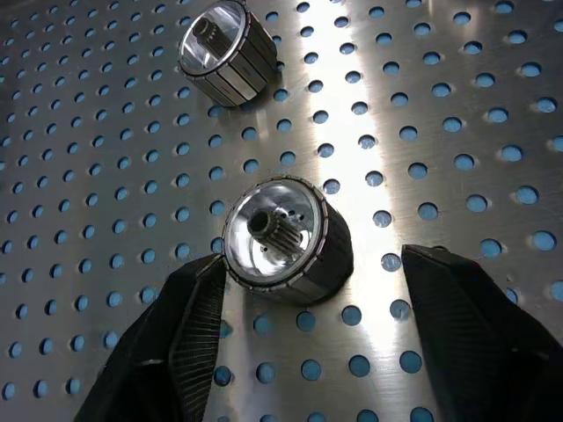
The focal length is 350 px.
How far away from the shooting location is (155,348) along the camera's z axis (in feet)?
0.210

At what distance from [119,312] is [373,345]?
0.338 feet

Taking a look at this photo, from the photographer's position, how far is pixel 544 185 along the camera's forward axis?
11.5cm

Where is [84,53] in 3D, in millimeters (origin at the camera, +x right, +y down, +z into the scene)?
(-127, -103, 219)

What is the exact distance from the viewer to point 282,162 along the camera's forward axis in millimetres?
148

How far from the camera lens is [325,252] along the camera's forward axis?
0.103 metres

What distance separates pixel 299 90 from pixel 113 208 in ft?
0.339

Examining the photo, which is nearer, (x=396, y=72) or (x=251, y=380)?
(x=251, y=380)

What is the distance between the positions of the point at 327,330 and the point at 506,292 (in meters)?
0.057

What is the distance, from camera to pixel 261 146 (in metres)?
0.153

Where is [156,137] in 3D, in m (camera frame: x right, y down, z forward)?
(-0.063, -0.038, 0.172)

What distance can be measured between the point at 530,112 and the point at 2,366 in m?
0.238

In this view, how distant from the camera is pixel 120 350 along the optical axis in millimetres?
65

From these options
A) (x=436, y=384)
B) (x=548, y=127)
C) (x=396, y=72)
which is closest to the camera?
(x=436, y=384)

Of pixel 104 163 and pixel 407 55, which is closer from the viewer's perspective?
pixel 407 55

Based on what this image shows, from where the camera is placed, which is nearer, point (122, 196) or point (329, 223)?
point (329, 223)

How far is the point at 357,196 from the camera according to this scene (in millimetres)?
131

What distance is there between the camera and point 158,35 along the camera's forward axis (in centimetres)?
20.1

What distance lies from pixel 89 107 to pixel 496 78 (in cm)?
20.4

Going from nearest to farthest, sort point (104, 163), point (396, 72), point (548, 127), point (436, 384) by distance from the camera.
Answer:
point (436, 384) → point (548, 127) → point (396, 72) → point (104, 163)

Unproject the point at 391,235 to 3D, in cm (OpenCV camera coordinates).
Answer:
(3.8, 0.8, 12.2)

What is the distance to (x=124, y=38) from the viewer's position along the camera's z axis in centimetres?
21.0

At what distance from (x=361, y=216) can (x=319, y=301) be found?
35mm
